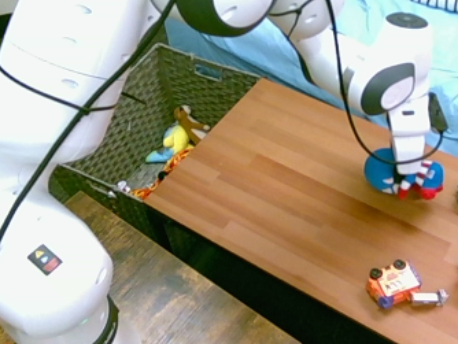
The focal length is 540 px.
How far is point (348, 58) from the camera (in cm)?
84.5
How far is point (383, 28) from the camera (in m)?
0.851
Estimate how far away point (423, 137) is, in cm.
90.9
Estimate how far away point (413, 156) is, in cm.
92.5
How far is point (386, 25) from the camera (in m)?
0.845
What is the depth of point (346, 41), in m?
0.877
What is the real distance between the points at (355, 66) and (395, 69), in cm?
6.0
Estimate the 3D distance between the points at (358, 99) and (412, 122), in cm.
12.2
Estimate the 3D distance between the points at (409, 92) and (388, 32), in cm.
9.9
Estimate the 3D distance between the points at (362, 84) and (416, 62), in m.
0.098
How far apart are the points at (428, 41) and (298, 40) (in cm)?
28.8
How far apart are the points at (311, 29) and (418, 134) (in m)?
0.359
